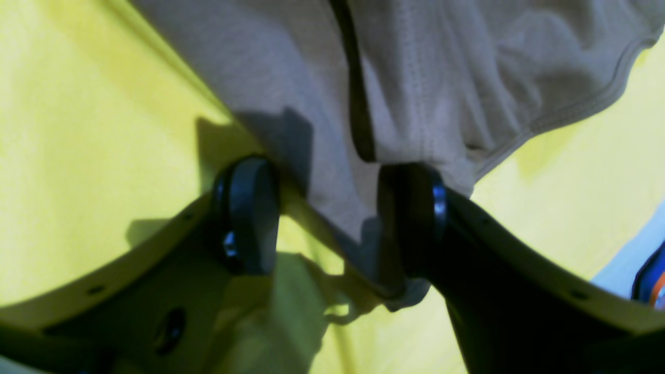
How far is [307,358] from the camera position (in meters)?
0.168

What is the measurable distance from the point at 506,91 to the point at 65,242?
0.178 meters

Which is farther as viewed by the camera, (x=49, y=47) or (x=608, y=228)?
(x=608, y=228)

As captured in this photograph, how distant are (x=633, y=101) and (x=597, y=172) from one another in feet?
0.150

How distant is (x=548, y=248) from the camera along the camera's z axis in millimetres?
205

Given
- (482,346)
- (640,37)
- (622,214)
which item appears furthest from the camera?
(622,214)

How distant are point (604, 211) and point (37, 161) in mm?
319

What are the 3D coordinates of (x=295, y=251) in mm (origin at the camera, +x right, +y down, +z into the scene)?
(-17, 29, 130)

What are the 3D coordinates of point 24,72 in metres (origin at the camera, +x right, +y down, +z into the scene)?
(-0.083, -0.031, 0.074)

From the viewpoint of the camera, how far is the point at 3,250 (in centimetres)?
9.0

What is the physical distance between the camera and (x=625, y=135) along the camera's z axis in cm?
17.8

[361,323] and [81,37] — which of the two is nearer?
[81,37]

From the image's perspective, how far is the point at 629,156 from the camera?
19.0 cm

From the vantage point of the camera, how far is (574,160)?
17.1 centimetres

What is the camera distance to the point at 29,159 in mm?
83

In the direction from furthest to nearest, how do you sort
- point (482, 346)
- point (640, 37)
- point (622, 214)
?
point (622, 214) → point (640, 37) → point (482, 346)

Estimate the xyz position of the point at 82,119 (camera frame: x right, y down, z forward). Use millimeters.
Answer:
(-74, -20, 83)

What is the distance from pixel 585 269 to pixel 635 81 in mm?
162

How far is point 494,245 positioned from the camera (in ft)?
0.215

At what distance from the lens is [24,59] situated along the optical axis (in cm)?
7.3

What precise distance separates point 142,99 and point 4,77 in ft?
0.102

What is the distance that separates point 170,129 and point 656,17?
0.238m
